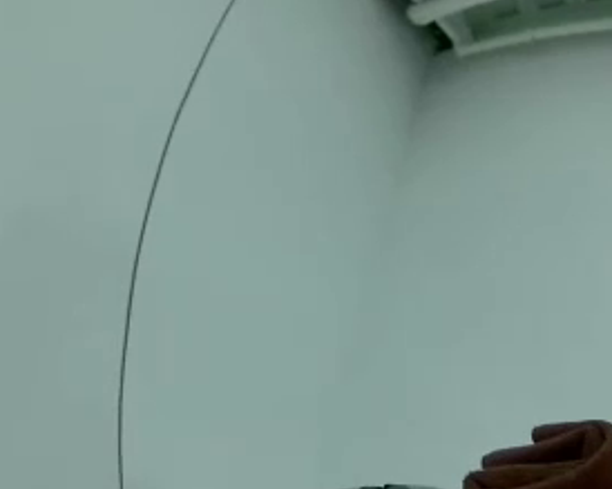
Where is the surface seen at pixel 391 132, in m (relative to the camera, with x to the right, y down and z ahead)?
(0.329, -0.459, 1.331)

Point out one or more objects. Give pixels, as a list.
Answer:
- cloth (570,467)

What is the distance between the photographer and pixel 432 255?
41.56 inches

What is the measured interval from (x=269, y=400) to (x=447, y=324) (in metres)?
0.566

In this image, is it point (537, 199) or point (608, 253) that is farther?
point (537, 199)

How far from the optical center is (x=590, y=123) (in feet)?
2.764

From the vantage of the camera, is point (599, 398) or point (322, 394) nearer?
point (599, 398)

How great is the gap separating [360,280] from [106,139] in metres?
0.845

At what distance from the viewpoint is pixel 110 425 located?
638 millimetres

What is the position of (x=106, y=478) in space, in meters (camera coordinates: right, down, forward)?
(-0.469, 0.479, 0.604)

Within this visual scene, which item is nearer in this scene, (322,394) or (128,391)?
(128,391)

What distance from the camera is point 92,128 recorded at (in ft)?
2.229

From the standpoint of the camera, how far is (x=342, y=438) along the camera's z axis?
980 mm

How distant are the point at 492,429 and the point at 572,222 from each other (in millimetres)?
627

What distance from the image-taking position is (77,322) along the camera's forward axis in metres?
0.635

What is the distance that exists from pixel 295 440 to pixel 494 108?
4.537 feet

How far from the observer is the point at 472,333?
0.839 meters

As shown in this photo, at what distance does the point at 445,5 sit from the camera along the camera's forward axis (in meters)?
1.185
